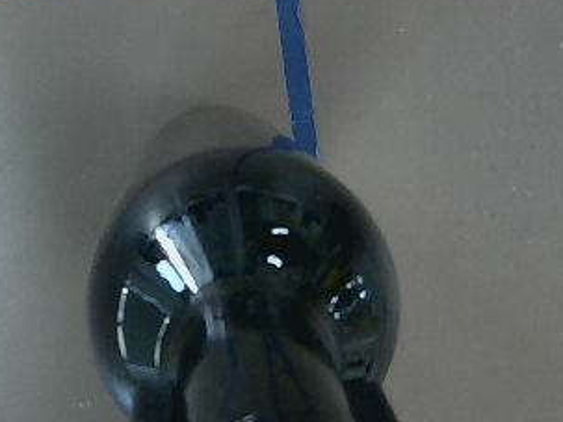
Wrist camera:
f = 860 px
1. How far off is the surface at (379, 268) from whoever took this picture in centimeters?
20.1 cm.
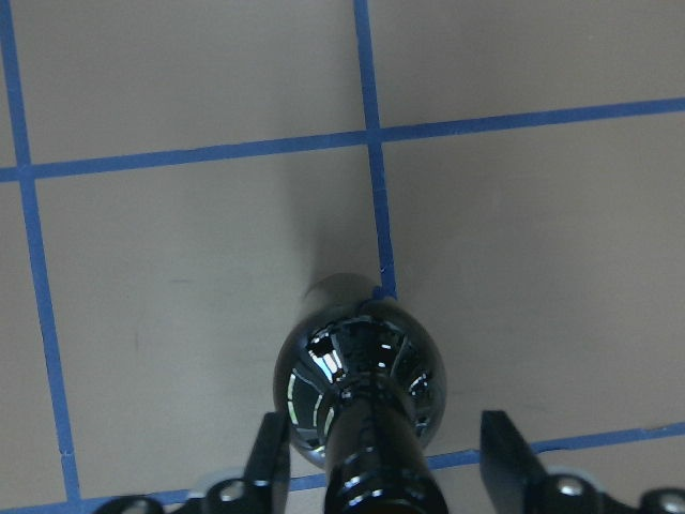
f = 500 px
2. How far off is the surface at (513, 428) from whoever took this picture in centimeters?
14.8 cm.
